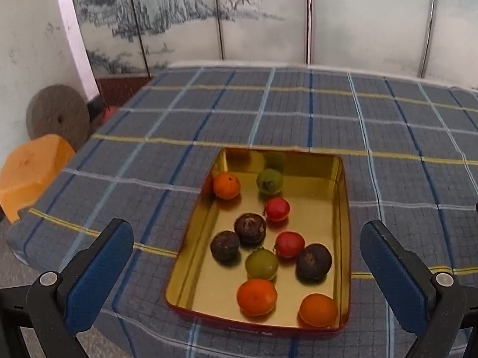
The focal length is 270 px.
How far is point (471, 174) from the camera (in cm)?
35.0
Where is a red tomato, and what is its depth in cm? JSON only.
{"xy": [289, 243], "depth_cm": 27.9}
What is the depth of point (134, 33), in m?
1.349
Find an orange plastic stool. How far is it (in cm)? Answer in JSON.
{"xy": [34, 164], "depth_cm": 70.0}
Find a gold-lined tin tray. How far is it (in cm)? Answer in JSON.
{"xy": [201, 286], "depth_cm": 26.9}
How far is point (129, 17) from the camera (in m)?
1.292
